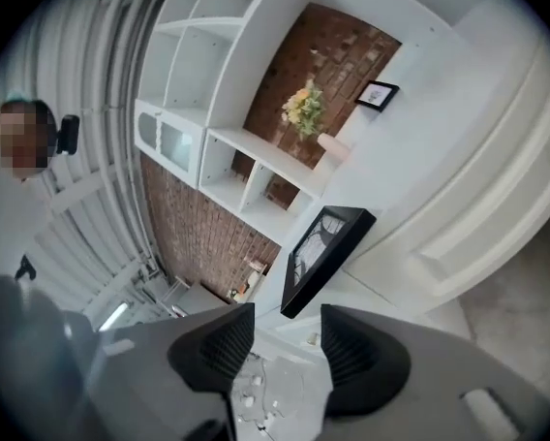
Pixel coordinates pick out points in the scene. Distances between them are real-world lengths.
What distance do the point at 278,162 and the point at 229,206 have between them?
0.295 meters

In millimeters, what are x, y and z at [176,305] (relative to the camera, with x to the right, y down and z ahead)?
(-1459, 1202, 1722)

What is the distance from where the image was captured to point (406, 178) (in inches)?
3.67

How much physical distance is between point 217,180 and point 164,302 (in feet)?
8.960

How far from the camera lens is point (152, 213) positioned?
5.616 feet

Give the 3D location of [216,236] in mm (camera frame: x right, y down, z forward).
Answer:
(-551, 140, 1326)

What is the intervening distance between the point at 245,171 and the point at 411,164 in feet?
2.814

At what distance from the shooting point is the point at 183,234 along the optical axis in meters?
1.582

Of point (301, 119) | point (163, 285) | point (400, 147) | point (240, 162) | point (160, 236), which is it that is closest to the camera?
point (400, 147)

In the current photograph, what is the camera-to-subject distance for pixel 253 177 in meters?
0.529

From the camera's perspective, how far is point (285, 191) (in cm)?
83.8

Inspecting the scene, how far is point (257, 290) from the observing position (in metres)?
1.012

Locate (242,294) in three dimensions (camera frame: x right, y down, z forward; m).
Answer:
(-0.374, 0.817, 1.505)

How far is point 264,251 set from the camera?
1170 millimetres

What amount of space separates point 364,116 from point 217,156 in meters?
0.633

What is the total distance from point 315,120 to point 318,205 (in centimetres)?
31.0

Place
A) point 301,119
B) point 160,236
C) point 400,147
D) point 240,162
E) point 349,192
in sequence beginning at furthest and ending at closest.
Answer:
point 160,236
point 240,162
point 301,119
point 349,192
point 400,147

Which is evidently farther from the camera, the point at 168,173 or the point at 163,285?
the point at 163,285

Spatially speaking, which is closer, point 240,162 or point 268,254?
point 240,162

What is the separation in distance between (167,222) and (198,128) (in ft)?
5.249

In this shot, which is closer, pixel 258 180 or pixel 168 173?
pixel 258 180

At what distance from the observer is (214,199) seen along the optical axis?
0.661 m

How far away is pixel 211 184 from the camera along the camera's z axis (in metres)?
0.693
